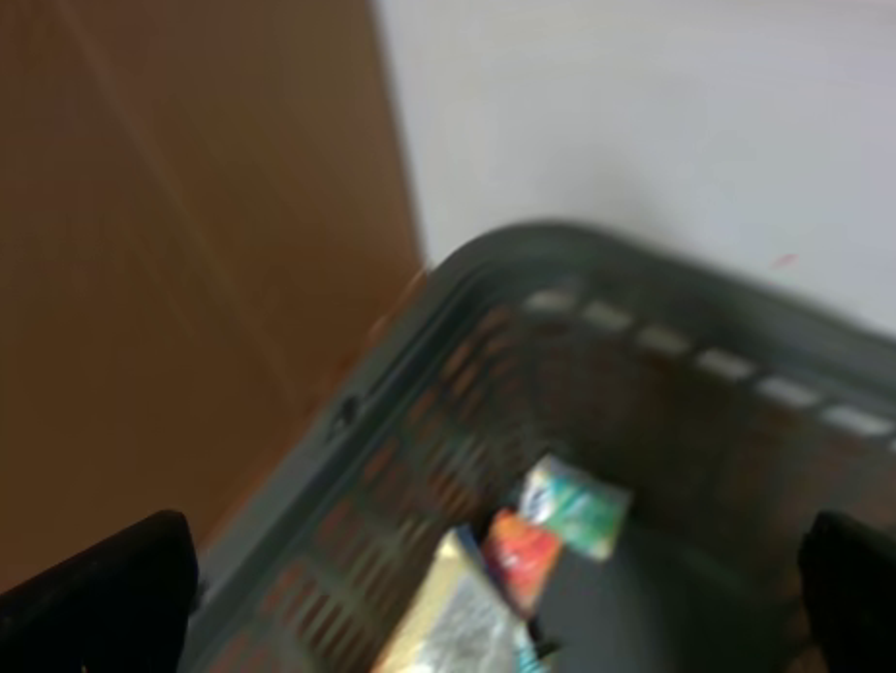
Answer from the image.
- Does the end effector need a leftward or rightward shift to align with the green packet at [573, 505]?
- Right.
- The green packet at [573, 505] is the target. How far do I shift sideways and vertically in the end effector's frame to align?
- Right by 2.3 in / down by 10.0 in.
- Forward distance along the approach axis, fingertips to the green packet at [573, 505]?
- 11.4 in.
